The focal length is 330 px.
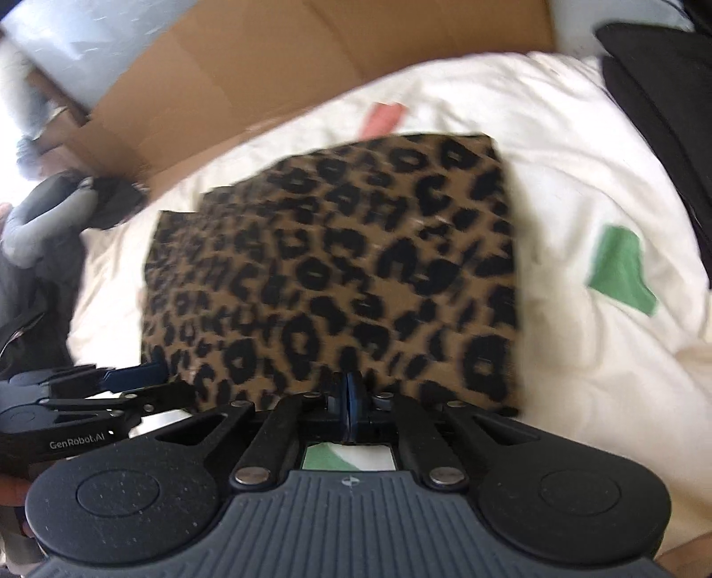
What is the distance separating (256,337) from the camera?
0.211m

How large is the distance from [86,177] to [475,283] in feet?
3.131

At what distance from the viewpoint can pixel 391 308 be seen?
7.24 inches

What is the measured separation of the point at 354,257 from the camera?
20.5cm

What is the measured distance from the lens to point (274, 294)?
21.6cm

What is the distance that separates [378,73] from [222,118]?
11.15 inches

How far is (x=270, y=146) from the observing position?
365 mm

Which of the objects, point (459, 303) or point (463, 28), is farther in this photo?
point (463, 28)

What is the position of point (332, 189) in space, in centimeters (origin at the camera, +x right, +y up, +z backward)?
(-1.4, 8.0, -22.4)

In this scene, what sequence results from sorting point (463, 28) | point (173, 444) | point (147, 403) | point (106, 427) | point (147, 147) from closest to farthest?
point (173, 444)
point (106, 427)
point (147, 403)
point (463, 28)
point (147, 147)

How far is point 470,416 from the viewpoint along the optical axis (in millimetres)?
80

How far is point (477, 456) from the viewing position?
0.064 metres

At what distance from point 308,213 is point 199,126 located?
1.454 feet

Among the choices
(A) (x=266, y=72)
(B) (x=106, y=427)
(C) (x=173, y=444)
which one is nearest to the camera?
(C) (x=173, y=444)

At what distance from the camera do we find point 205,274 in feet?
0.851

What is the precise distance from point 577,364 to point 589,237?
71 millimetres

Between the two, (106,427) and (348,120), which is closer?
(106,427)

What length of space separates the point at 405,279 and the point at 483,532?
6.03 inches

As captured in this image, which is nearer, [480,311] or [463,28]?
[480,311]

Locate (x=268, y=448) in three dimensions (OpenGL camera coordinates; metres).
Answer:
(-0.018, -0.032, -0.065)

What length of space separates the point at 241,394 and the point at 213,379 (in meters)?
0.031

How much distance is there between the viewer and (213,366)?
219 millimetres

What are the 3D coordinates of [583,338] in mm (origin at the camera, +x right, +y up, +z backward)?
(116, -18, -136)
